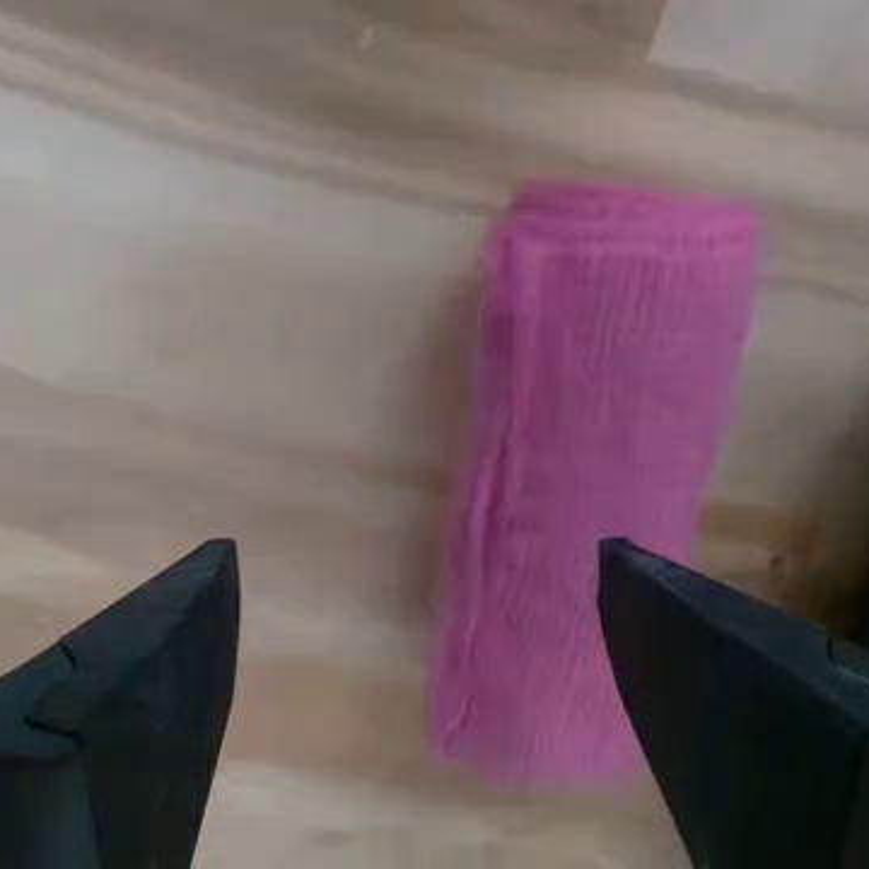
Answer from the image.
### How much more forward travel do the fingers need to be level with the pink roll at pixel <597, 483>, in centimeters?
3.5 cm.

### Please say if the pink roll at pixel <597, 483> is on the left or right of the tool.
Right.

